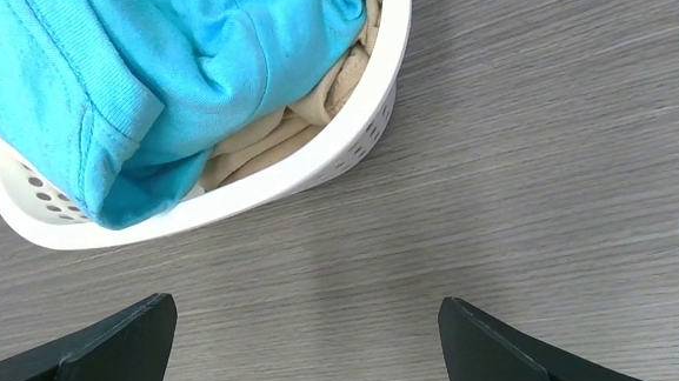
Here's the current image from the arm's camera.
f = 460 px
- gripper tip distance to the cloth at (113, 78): 3.7 inches
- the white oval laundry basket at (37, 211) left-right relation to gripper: left
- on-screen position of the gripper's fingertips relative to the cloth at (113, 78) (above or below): below
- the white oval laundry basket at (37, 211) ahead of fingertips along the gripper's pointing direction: 3.7 inches
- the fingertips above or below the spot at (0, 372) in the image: above
